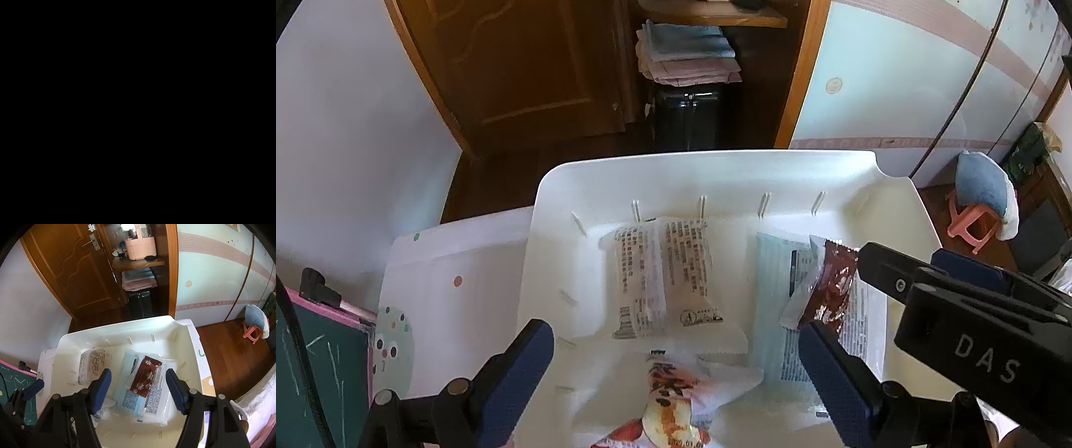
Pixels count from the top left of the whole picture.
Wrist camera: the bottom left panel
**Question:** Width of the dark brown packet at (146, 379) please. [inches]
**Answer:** The dark brown packet at (146, 379) measures 1.3 in across.

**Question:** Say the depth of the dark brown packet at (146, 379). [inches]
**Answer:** The dark brown packet at (146, 379) appears at a camera distance of 7.7 in.

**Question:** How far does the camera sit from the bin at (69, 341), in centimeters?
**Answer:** In this image, the depth of the bin at (69, 341) is roughly 24.5 cm.

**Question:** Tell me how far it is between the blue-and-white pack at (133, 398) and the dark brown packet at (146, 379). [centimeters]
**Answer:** distance from the blue-and-white pack at (133, 398) to the dark brown packet at (146, 379) is roughly 5.0 cm

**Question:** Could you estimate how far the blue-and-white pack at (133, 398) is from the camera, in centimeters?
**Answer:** Measured from the camera, the blue-and-white pack at (133, 398) is 19.1 cm away.

